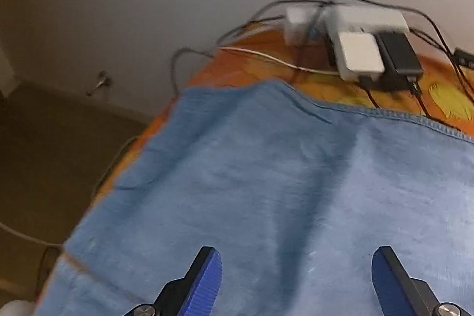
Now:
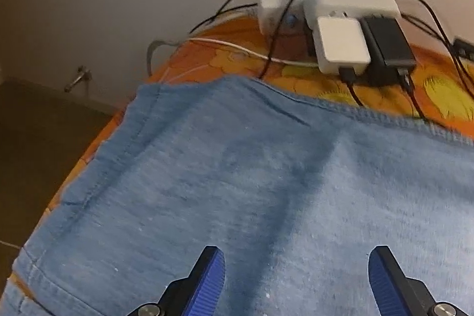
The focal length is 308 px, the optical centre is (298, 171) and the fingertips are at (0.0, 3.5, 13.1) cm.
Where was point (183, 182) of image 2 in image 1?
[232, 167]
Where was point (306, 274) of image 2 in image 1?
[341, 237]
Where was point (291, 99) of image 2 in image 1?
[316, 105]
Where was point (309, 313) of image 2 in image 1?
[345, 269]
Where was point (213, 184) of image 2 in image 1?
[258, 169]
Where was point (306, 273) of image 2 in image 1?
[340, 236]
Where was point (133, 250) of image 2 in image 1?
[188, 225]
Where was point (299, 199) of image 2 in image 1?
[331, 179]
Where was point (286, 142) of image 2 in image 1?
[317, 136]
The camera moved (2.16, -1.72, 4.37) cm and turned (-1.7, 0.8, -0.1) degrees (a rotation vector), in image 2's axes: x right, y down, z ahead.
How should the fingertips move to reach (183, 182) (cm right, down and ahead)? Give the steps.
Match in image 1: (232, 167)
Lens distortion: too large to triangulate
Depth ≈ 19.2 cm
Right of the camera ≈ -7.6 cm
Down from the camera ≈ 0.7 cm
Offset = (right, down, depth) - fingertips = (-7.6, 0.7, 19.2) - (0.0, 3.5, 13.1) = (-7.6, -2.8, 6.1) cm
Is that point where the fingertips would close? no
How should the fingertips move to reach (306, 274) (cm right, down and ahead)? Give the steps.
Match in image 1: (341, 237)
Lens distortion: small
With the camera's turn undone = (341, 237) rotated by (1.7, -0.8, 0.1) degrees = (336, 227)
Disparity in y = 227 - 274 = -47 px
Pixels from centre = 227 - 171 = 56 px
Depth = (focal length × move down - pixels from centre × move ahead) / disparity = (308 × (-1.72) - 56 × 4.37) / (-47) = (-529.76 - 244.72) / (-47) = -774.48 / (-47) = 16.5 cm
Right of the camera ≈ 0.4 cm
Down from the camera ≈ 5.8 cm
Offset = (right, down, depth) - fingertips = (0.4, 5.8, 16.5) - (0.0, 3.5, 13.1) = (0.4, 2.3, 3.4) cm
Is that point where the fingertips would close? no
